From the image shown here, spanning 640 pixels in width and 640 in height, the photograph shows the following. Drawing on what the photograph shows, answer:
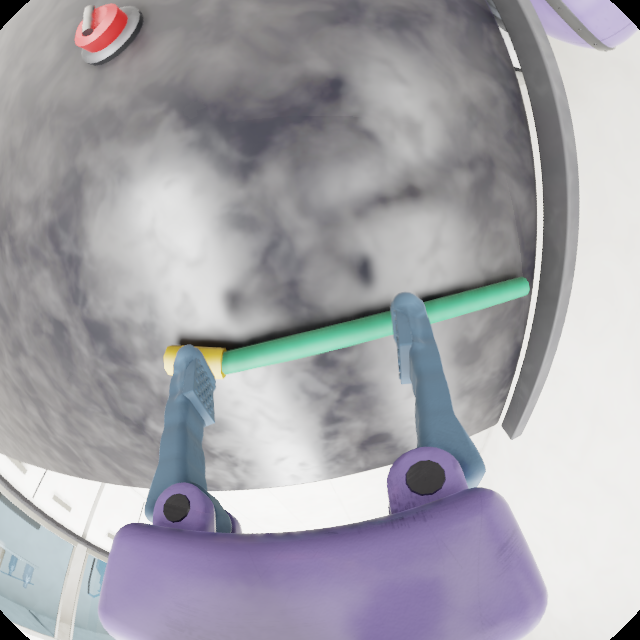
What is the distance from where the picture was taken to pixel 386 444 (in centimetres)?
24.9

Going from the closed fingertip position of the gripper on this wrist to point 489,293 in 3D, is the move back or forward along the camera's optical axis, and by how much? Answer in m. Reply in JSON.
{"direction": "forward", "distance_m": 0.026}

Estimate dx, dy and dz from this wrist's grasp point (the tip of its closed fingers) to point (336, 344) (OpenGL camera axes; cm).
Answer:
(2.3, -0.4, -2.7)

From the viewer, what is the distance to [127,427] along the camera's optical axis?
21.2 cm

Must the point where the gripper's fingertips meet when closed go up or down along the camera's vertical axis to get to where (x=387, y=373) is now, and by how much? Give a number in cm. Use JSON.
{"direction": "down", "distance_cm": 3.1}

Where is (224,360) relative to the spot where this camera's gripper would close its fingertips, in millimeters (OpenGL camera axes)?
(-50, -15, -28)

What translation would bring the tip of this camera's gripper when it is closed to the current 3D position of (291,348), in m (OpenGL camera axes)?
(-0.005, -0.006, -0.027)

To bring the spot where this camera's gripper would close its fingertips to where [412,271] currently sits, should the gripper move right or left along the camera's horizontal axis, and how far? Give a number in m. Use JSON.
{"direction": "right", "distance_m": 0.074}

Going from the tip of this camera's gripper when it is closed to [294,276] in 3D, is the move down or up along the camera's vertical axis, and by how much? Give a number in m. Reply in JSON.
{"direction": "up", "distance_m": 0.038}

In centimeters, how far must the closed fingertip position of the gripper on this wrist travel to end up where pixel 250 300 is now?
4.8

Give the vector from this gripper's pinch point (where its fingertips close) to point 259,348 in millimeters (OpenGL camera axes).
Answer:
(-26, -7, -29)

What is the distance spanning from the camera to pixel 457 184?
13.7cm

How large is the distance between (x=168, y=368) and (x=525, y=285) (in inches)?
10.72

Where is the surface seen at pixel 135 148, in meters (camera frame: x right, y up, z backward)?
(-0.113, 0.105, -0.107)

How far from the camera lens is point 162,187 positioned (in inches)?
4.81

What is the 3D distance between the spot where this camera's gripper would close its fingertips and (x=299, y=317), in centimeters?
3.9

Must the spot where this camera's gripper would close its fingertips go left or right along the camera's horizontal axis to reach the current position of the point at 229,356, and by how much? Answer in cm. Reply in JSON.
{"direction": "left", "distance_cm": 4.7}

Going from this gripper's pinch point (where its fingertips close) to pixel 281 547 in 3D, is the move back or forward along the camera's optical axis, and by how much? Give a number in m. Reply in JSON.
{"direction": "back", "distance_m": 0.103}
